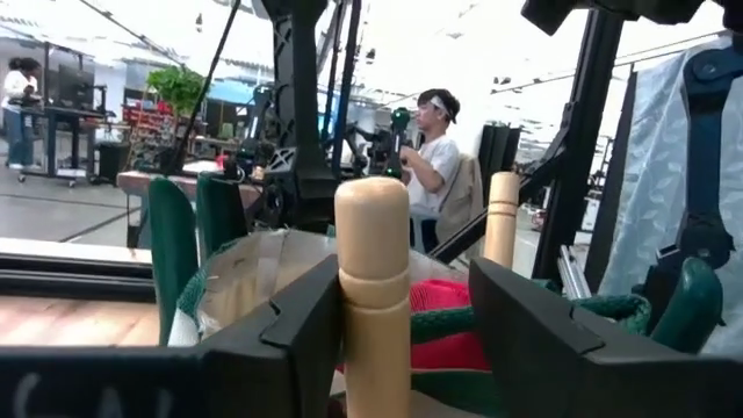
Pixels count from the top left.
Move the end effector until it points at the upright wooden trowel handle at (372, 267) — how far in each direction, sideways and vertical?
In its own frame, the gripper should go toward the upright wooden trowel handle at (372, 267) by 1.0 cm left and 1.5 cm up.
